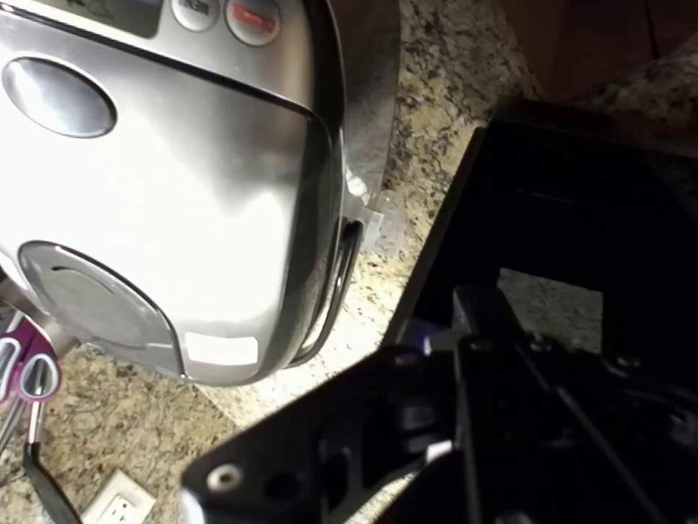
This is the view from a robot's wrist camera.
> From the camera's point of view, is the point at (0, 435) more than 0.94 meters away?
Nope.
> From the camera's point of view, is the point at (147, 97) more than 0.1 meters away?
Yep.
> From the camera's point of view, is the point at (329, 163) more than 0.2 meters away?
Yep.
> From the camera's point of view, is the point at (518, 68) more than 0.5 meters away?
Nope.
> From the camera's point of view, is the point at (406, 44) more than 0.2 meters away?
Yep.
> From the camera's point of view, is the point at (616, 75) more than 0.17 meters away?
Yep.
